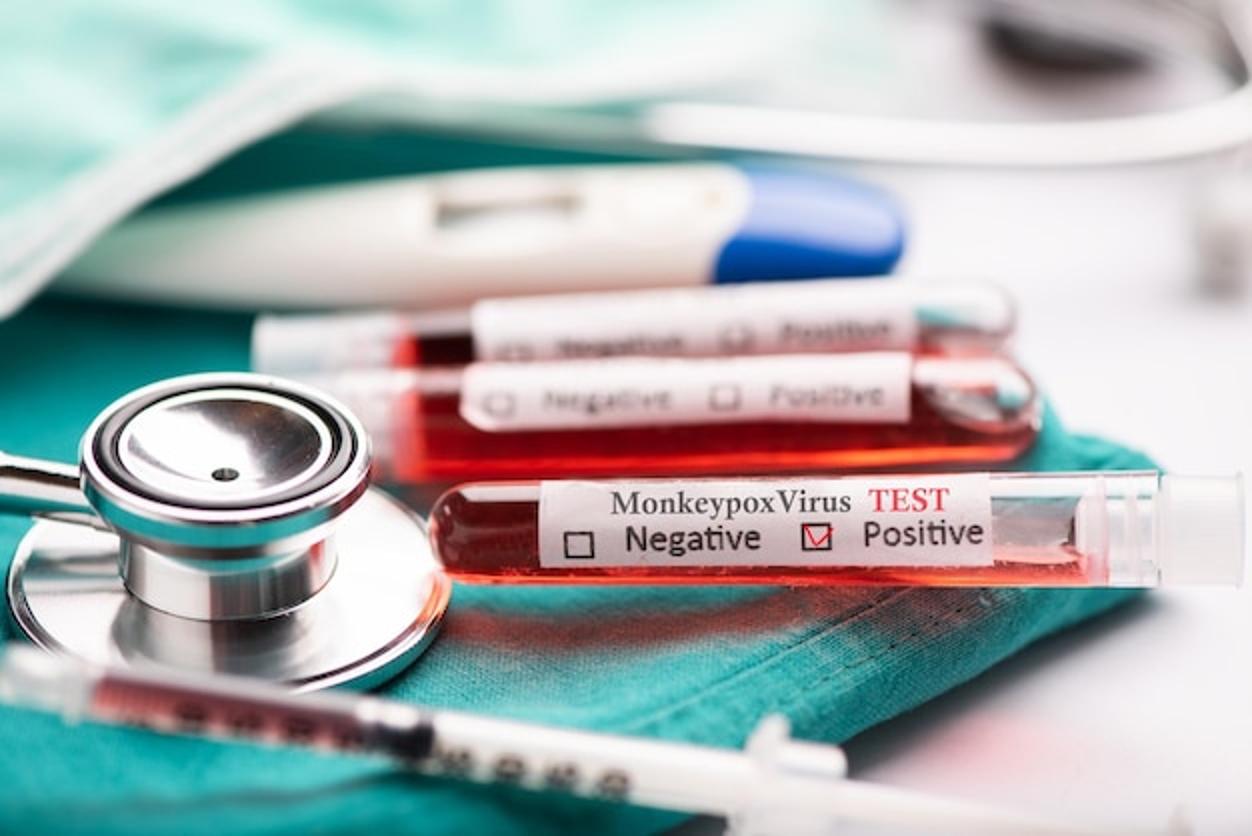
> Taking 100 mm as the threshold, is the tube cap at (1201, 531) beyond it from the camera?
Yes.
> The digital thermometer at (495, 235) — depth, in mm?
355 mm.
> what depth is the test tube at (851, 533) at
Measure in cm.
That's 28.7 cm.
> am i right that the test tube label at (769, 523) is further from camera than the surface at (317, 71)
No.
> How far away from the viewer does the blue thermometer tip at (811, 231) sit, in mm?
Close to 355 mm.
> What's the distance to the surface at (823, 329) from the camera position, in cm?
Roughly 33.2 cm from the viewpoint.
